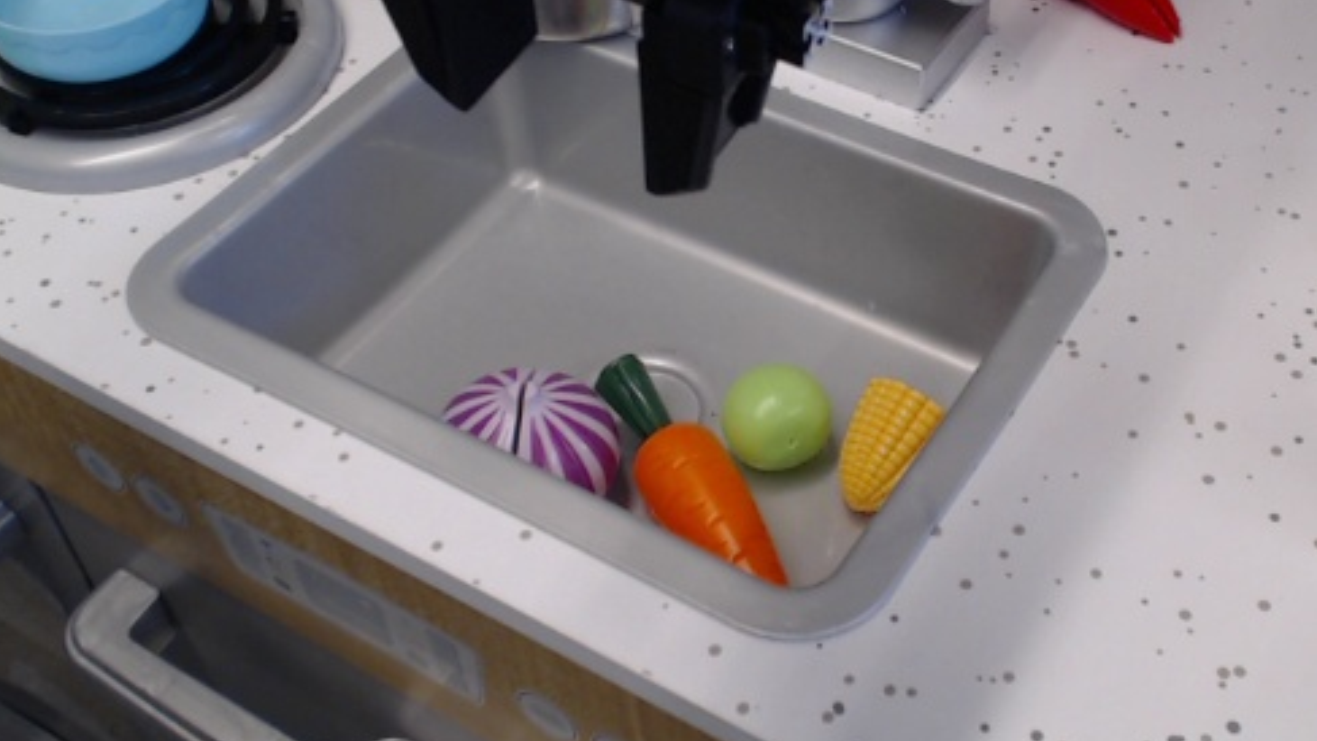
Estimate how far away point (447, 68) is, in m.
0.316
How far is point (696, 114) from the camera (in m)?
0.283
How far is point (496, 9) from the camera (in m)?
0.324
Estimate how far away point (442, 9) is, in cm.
30.7
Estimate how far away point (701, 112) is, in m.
0.282
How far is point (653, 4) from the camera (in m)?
0.271
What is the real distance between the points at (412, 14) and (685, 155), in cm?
5.9
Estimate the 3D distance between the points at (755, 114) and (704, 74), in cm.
4.0
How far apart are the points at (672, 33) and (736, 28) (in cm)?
1.1
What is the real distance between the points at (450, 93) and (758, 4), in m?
0.080
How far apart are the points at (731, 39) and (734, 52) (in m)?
0.004
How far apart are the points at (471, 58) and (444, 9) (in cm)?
1.7
